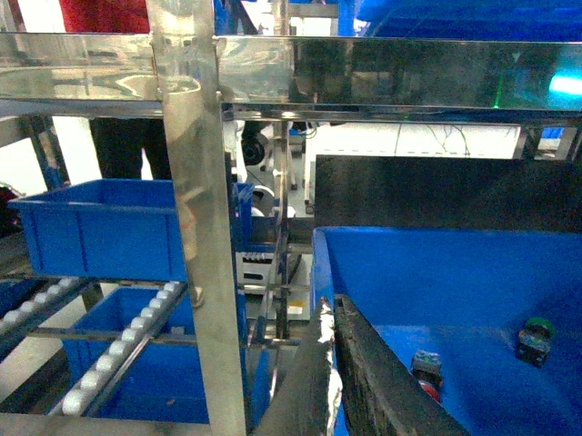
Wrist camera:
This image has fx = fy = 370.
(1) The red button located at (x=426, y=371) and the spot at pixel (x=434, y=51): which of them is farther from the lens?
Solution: red button located at (x=426, y=371)
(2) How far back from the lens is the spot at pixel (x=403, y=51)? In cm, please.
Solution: 20
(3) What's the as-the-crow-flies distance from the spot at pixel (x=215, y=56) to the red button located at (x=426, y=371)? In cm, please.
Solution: 43
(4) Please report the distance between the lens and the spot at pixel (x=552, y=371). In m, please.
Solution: 0.51
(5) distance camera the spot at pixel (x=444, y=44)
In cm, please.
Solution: 20
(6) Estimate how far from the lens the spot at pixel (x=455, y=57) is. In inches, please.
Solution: 8
